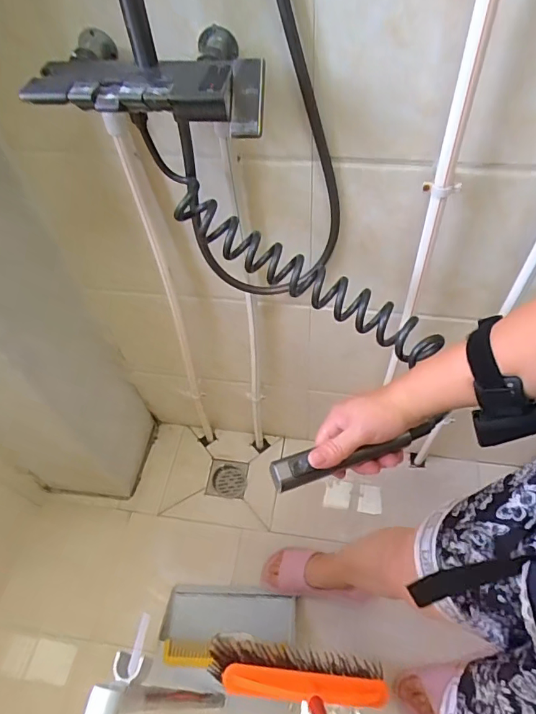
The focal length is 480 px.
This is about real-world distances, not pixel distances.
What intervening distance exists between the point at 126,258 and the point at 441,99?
1.932 ft

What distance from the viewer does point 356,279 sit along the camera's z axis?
844mm

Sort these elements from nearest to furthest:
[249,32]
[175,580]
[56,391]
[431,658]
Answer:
[249,32] → [56,391] → [431,658] → [175,580]

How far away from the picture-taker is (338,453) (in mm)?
437

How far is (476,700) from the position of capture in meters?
0.466

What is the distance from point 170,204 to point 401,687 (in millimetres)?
1070

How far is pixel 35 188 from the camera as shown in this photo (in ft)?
2.508

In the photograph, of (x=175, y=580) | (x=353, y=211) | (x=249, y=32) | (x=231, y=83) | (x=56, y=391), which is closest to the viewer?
(x=231, y=83)

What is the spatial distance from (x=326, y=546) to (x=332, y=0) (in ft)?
3.589

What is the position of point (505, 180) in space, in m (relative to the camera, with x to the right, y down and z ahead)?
(0.306, -0.228, 0.618)

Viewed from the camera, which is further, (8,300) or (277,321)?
(277,321)

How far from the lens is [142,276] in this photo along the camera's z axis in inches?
36.78

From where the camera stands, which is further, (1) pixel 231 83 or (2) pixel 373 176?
(2) pixel 373 176

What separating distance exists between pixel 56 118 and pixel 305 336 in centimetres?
58.2

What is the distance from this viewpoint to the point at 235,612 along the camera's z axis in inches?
44.34

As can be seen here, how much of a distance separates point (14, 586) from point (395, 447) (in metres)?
1.065

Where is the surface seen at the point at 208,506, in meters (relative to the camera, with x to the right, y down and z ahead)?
(-0.158, 0.398, 1.280)

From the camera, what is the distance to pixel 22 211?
79.8 centimetres

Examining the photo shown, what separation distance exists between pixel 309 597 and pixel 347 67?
1.054 meters

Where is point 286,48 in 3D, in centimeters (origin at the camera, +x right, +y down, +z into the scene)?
(2.2, -36.2, 56.1)

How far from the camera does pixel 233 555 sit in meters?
1.217

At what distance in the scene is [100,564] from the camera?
1.183m

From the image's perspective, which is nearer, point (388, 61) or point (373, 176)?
point (388, 61)
